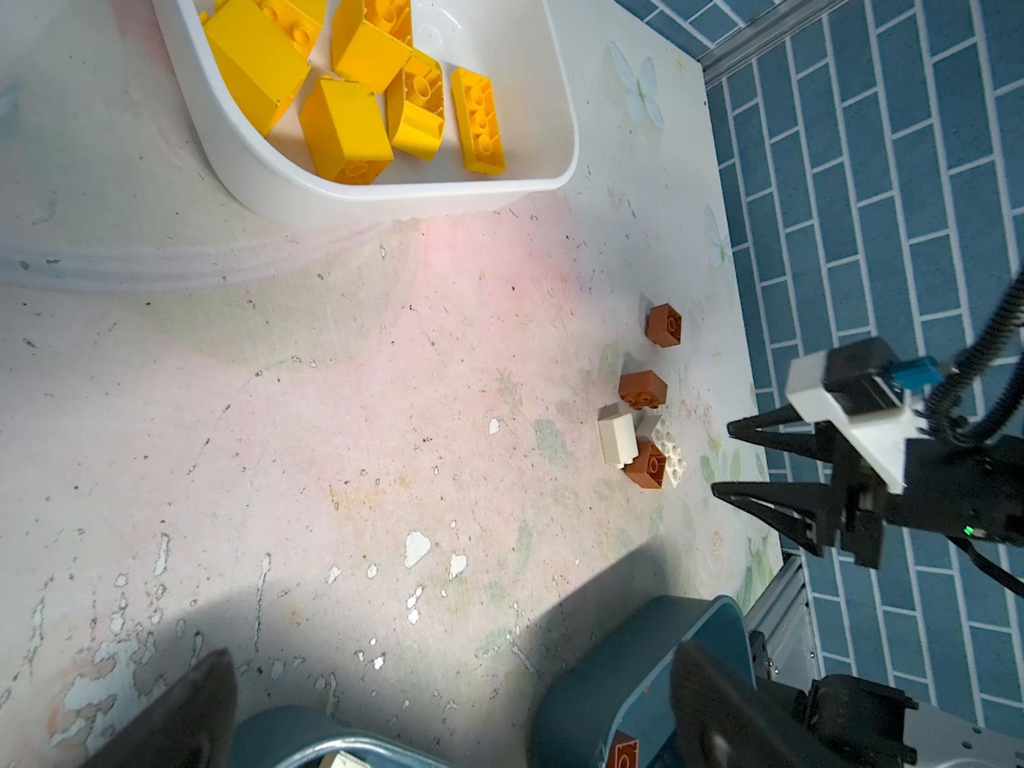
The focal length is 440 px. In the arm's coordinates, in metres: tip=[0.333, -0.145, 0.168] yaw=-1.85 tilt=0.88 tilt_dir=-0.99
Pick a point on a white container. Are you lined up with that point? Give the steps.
White container: at (479, 16)
Spot straight below the gripper: (243, 564)
Gap right in the image ~ 0.129 m
Gap up in the image ~ 0.350 m
Image right, in the arm's axes = (cos(yaw), sin(yaw)) = (cos(-1.85), sin(-1.85)) = (-0.276, -0.961)
Image up, in the arm's axes = (-sin(yaw), cos(yaw)) = (0.961, -0.276)
Move = gap right * image right + gap up * image up = 0.129 * (-0.276, -0.961) + 0.350 * (0.961, -0.276) = (0.301, -0.221) m
Target = tip + move = (0.333, -0.145) + (0.301, -0.221) = (0.634, -0.366) m
Length of the move = sqrt(0.301**2 + (-0.221)**2) = 0.373 m
Lined up (within 0.02 m)? 0.373 >= 0.02, so no
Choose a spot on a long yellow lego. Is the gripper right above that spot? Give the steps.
Long yellow lego: at (264, 69)
Spot straight below the gripper: (243, 564)
Gap right in the image ~ -0.015 m, after correcting for the viewing angle (in raw pixels, the point is right of the landing spot)
Gap up in the image ~ 0.217 m
Image right, in the arm's axes = (cos(yaw), sin(yaw)) = (cos(-1.85), sin(-1.85)) = (-0.276, -0.961)
Image up, in the arm's axes = (-sin(yaw), cos(yaw)) = (0.961, -0.276)
Move = gap right * image right + gap up * image up = -0.015 * (-0.276, -0.961) + 0.217 * (0.961, -0.276) = (0.213, -0.045) m
Target = tip + move = (0.333, -0.145) + (0.213, -0.045) = (0.546, -0.190) m
Length of the move = sqrt(0.213**2 + (-0.045)**2) = 0.218 m
Lined up (within 0.02 m)? 0.218 >= 0.02, so no
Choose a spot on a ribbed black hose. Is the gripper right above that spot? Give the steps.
Ribbed black hose: at (934, 411)
Spot straight below the gripper: (243, 564)
Gap right in the image ~ 0.297 m
Gap up in the image ~ 0.073 m
Image right, in the arm's axes = (cos(yaw), sin(yaw)) = (cos(-1.85), sin(-1.85)) = (-0.276, -0.961)
Image up, in the arm's axes = (-sin(yaw), cos(yaw)) = (0.961, -0.276)
Move = gap right * image right + gap up * image up = 0.297 * (-0.276, -0.961) + 0.073 * (0.961, -0.276) = (-0.012, -0.306) m
Target = tip + move = (0.333, -0.145) + (-0.012, -0.306) = (0.321, -0.451) m
Length of the move = sqrt((-0.012)**2 + (-0.306)**2) = 0.306 m
Lined up (within 0.02 m)? 0.306 >= 0.02, so no
